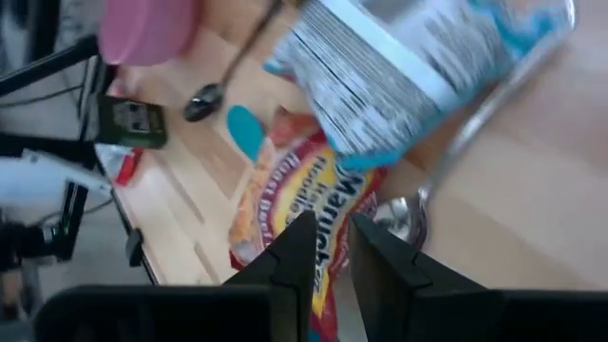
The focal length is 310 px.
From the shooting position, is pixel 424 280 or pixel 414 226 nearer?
pixel 424 280

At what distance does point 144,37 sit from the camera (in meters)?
0.314

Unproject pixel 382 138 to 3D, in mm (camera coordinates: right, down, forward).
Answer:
(39, -17, 155)

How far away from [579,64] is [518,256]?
0.316 feet

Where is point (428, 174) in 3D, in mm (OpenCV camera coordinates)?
(76, 1, 187)

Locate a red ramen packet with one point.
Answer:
[304, 205]

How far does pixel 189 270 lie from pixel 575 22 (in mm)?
390

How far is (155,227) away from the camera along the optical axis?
42.4 cm

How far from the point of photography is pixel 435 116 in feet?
0.480

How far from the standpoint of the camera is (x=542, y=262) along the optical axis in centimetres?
15.0

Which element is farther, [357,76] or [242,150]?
[242,150]

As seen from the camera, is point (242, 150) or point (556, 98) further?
point (242, 150)

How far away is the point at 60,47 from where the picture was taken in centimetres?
85.6

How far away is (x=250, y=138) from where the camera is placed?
0.286 metres

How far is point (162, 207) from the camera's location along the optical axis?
412mm

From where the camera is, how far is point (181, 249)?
376 millimetres

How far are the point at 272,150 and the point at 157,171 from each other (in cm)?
27.2

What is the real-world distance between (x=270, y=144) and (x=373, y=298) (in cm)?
16.4

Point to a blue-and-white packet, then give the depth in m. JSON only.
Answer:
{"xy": [417, 66], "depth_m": 0.144}
